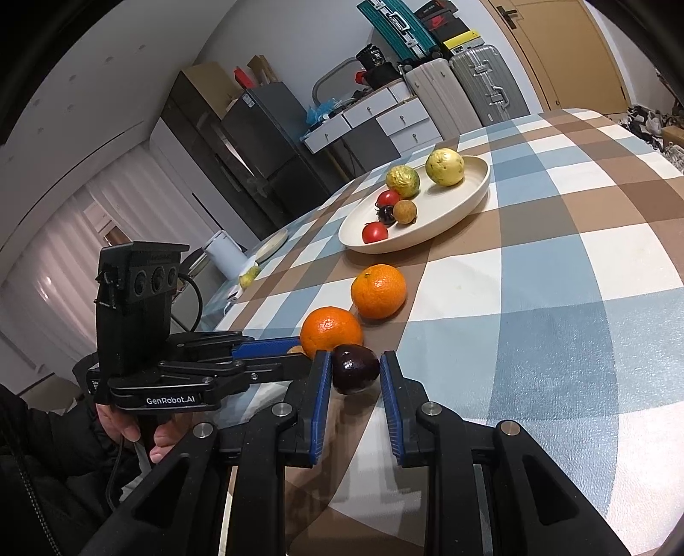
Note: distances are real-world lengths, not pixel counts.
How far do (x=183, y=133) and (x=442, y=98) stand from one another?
2794 mm

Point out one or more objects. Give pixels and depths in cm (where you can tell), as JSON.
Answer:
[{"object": "white container", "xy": [226, 256], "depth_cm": 112.9}, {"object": "small yellow fruit", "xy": [249, 277]}, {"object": "dark purple plum", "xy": [355, 368], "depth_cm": 12.1}]

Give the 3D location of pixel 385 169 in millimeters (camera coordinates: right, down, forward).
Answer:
(77, -311, 591)

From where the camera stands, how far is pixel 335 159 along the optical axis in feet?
6.87

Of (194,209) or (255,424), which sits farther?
(194,209)

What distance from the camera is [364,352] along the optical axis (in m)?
0.13

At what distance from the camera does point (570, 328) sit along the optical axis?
3.99 inches

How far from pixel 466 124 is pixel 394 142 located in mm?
540

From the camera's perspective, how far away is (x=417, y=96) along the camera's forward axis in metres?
1.32

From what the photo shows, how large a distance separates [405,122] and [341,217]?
58.88 inches

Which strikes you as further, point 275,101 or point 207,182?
point 207,182

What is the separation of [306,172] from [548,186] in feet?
7.14

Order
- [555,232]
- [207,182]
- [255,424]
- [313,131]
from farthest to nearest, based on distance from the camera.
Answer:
[207,182] > [313,131] > [555,232] > [255,424]

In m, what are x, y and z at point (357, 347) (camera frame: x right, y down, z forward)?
(0.002, 0.025, 0.130)

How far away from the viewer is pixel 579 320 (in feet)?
0.33

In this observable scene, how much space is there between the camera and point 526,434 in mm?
61

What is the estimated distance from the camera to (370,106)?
147.9 centimetres

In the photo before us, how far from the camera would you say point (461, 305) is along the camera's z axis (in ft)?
0.53
